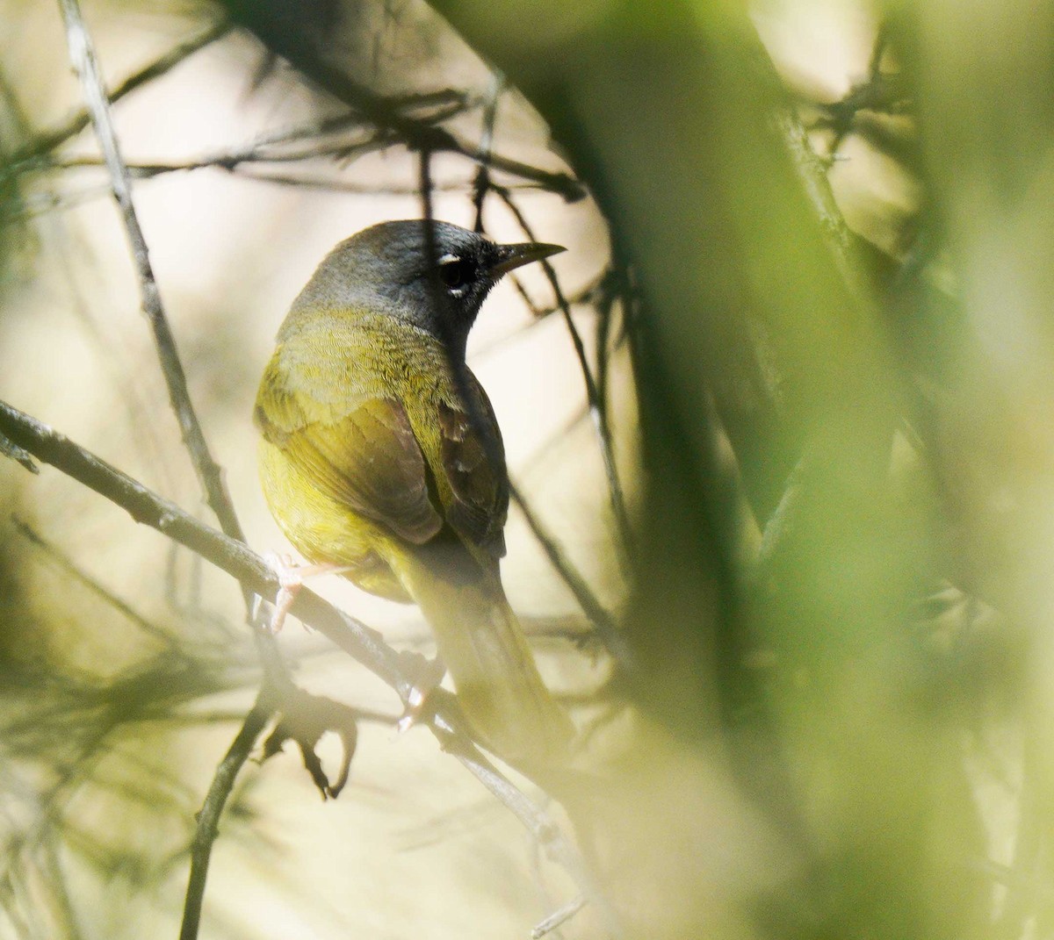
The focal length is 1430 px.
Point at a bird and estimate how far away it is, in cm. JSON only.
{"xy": [406, 460], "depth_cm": 30.2}
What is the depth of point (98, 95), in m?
0.290
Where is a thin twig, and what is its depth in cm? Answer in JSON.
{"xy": [588, 379], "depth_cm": 30.3}
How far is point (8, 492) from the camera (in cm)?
29.4
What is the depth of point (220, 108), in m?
0.292
